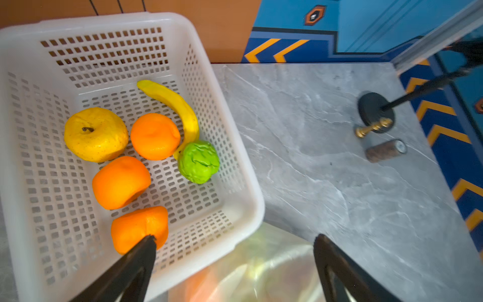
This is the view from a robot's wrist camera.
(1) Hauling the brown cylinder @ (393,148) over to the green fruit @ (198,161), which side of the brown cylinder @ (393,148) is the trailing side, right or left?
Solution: Right.
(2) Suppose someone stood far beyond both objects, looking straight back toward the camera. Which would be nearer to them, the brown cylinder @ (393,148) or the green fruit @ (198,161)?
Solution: The brown cylinder.
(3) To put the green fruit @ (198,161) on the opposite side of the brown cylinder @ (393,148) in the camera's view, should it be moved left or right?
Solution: Right.
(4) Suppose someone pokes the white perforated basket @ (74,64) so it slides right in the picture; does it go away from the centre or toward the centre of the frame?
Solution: Toward the centre.
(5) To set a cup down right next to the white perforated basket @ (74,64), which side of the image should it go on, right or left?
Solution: Left.
